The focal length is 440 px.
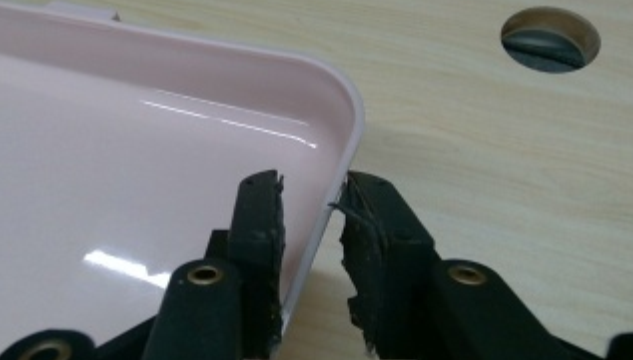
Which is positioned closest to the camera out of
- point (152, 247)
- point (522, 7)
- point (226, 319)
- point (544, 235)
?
point (226, 319)

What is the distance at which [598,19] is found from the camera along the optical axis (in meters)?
0.257

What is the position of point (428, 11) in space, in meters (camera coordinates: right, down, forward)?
(0.067, -0.103, 0.271)

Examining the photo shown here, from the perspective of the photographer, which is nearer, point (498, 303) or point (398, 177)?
point (498, 303)

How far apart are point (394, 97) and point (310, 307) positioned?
122mm

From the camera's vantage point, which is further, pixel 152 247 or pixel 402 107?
pixel 402 107

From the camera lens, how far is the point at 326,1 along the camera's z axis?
282mm

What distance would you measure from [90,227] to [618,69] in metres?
0.269

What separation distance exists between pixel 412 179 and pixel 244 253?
156 mm

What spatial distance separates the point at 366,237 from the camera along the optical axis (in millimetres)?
85

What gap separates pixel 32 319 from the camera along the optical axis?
152 millimetres

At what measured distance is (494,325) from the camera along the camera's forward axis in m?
0.062

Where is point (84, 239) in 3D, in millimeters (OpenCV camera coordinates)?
(-93, 24, 166)

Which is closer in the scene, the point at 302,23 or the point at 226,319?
the point at 226,319

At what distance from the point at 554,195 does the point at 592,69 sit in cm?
8.0

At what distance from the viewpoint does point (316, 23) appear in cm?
27.3

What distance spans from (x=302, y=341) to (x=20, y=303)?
0.113 m

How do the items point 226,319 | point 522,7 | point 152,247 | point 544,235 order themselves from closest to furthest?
1. point 226,319
2. point 152,247
3. point 544,235
4. point 522,7

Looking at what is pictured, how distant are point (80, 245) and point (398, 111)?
16.8cm

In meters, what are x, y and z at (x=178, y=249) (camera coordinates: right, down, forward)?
(-0.054, 0.027, 0.165)

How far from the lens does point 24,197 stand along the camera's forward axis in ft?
0.562

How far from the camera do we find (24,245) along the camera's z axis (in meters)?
0.164

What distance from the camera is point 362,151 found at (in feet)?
0.750
